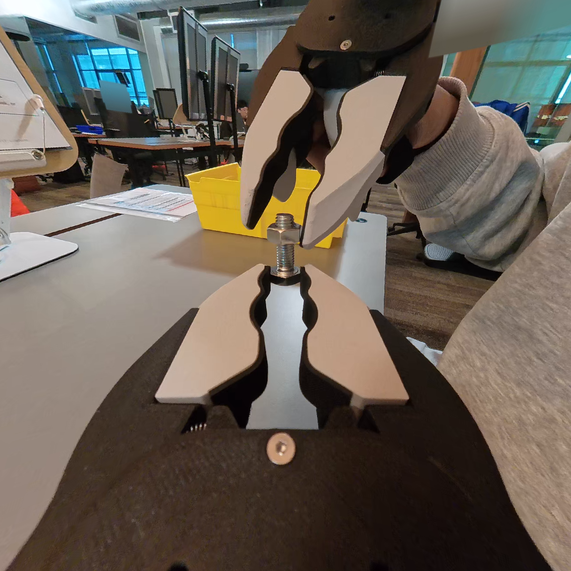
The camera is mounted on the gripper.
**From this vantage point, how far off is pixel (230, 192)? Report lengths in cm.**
42 cm

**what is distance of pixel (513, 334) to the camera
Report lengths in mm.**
189 mm

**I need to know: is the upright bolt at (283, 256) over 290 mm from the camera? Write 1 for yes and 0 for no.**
0

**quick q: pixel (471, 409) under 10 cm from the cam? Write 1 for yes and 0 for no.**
0

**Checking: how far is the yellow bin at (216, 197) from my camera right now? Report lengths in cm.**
44 cm

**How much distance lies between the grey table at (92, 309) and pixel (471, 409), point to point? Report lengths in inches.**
15 in

